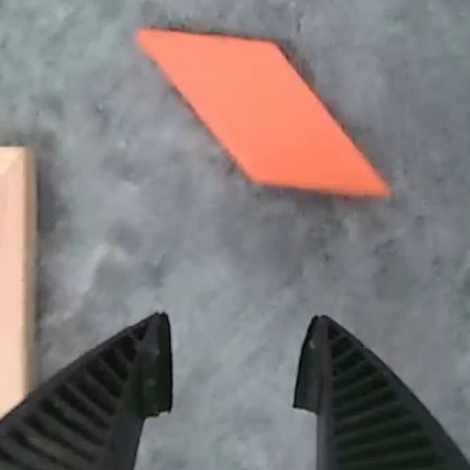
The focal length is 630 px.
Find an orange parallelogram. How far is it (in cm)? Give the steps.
Pixel: (239, 83)
Opposite edges: (224, 145), (302, 80)
Apparent span = sqrt((302 - 224)^2 + (145 - 80)^2) = 102 px
Actual span: about 2.6 cm
Distance = focal length * actual span / apparent span = 630 * 2.6 / 102 = 16.1 cm
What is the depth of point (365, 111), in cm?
16.9
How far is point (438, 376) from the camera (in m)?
0.172
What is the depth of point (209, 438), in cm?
17.4
